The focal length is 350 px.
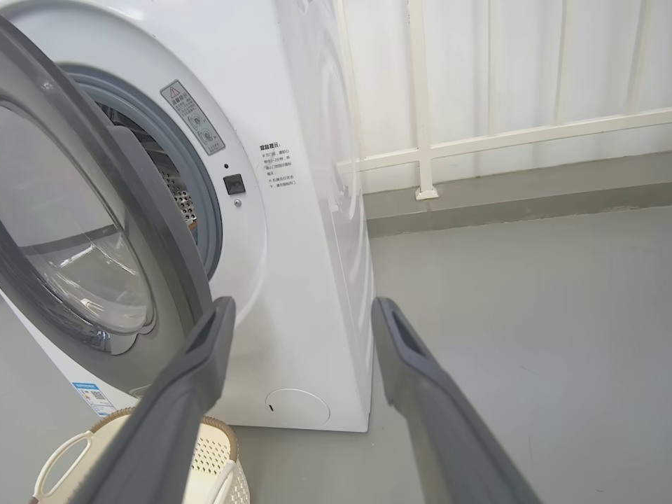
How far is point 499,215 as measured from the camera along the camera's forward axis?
3.557 feet

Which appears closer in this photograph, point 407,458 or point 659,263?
point 407,458

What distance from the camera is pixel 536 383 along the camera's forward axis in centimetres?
59.2

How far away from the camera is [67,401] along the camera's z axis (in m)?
0.712

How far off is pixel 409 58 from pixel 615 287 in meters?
0.731

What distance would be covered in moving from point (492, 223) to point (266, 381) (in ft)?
2.933

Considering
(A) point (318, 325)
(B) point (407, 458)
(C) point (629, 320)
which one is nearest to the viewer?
(A) point (318, 325)

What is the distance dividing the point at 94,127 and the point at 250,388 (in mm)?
428

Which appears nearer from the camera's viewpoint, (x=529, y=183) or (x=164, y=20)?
(x=164, y=20)

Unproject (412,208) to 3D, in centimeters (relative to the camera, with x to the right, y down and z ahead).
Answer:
(23.4, -13.2, 108.7)

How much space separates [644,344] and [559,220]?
52.6 centimetres

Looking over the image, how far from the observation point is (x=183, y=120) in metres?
0.334

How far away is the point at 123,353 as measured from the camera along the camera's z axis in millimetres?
398

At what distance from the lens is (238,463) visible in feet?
1.343

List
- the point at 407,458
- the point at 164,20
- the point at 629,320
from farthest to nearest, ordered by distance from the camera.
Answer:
the point at 629,320 → the point at 407,458 → the point at 164,20

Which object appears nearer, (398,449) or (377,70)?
(398,449)

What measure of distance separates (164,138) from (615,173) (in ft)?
4.135

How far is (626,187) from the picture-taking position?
1025 mm

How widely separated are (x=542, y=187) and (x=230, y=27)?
1079mm

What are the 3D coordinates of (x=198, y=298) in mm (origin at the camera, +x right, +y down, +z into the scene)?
(-106, 36, 254)

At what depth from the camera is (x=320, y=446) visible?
0.542 meters

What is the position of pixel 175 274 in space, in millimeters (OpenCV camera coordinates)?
(-119, 17, 241)

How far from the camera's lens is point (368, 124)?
1.035 m
